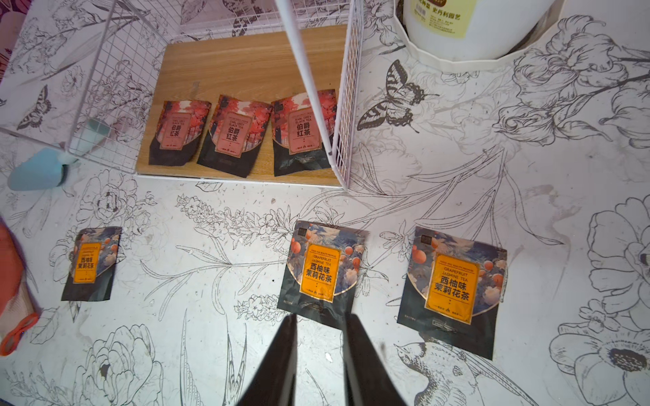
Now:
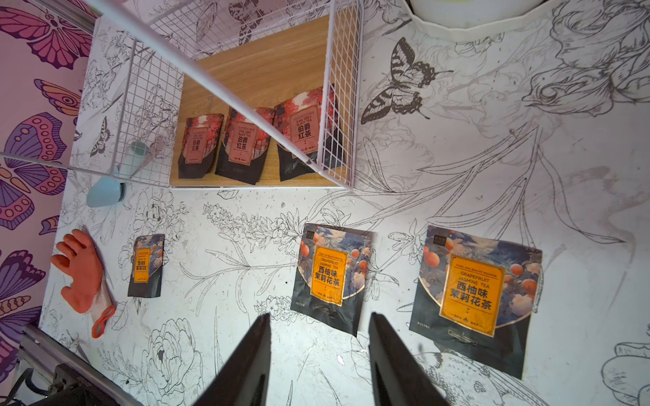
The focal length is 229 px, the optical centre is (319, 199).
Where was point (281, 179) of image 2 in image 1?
[275, 174]
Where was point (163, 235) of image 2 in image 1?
[119, 228]
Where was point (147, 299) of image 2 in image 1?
[90, 303]
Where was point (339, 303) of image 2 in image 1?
[330, 300]
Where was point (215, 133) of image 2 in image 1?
[200, 121]
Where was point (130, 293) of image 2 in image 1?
[66, 297]
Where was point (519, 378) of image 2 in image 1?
[490, 359]
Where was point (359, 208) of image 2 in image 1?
[352, 208]
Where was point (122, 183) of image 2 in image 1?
[65, 164]
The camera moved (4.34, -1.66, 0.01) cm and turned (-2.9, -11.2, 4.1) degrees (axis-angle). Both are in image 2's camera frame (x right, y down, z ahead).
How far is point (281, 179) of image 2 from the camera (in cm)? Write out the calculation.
Same point in image 1: (275, 174)
Lens distortion: small
Corrected for the turn = (275, 174) rotated by (2.9, 11.2, -4.1) degrees = (318, 164)
Disparity in x = 318 - 281 = 37 px
Pixels from centre = 318 - 319 = -1 px
Depth = (focal length * move right - pixels from centre * move ahead) / disparity = (229 * 4.34 - (-1) * 0.01) / 37 = (993.86 - (-0.01)) / 37 = 993.87 / 37 = 26.9 cm
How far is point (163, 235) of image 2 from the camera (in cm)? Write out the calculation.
Same point in image 1: (119, 228)
Lens distortion: small
Corrected for the turn = (119, 228) rotated by (2.9, 11.2, -4.1) degrees = (190, 224)
Disparity in x = 190 - 163 = 27 px
Pixels from centre = 190 - 319 = -129 px
Depth = (focal length * move right - pixels from centre * move ahead) / disparity = (229 * 4.34 - (-129) * 0.01) / 27 = (993.86 - (-1.29)) / 27 = 995.15 / 27 = 36.9 cm
